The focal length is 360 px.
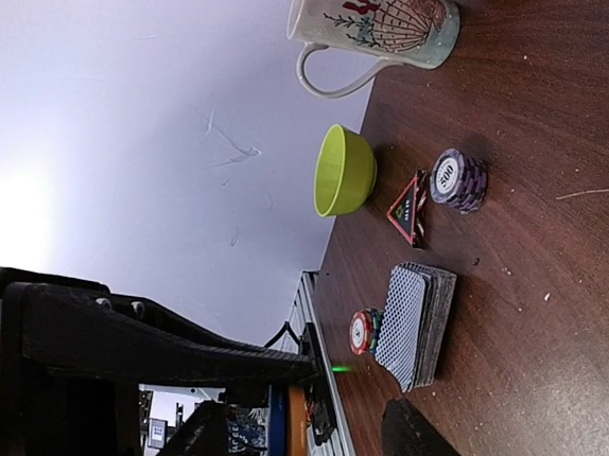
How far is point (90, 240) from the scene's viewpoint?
1.951 feet

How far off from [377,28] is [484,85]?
96mm

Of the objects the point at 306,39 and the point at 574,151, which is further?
the point at 306,39

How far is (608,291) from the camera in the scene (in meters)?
0.126

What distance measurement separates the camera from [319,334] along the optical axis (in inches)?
21.34

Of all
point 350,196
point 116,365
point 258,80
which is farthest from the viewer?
point 258,80

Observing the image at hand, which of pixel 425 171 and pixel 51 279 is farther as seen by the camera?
pixel 425 171

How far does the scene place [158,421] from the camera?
120.27 inches

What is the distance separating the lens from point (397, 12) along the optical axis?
0.810 ft

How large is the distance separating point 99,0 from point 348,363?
606mm

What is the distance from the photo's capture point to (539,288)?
17.1 cm

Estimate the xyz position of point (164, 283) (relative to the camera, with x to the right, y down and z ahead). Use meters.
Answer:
(-0.273, 0.110, 0.667)

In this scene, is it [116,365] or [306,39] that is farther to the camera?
[306,39]

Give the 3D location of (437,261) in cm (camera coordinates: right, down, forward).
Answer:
(10.7, 2.7, 27.5)

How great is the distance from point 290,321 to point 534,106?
0.623m

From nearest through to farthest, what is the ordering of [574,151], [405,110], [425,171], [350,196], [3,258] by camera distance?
[574,151]
[425,171]
[405,110]
[350,196]
[3,258]

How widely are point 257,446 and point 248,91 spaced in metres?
0.726

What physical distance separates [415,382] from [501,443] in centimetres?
8.0

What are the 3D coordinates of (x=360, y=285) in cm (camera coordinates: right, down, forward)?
(6.6, 6.8, 41.9)

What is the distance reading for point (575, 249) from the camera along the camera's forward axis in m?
0.149

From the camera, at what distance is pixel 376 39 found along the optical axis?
0.267m

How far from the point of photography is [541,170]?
0.178m

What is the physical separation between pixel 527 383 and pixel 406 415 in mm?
137
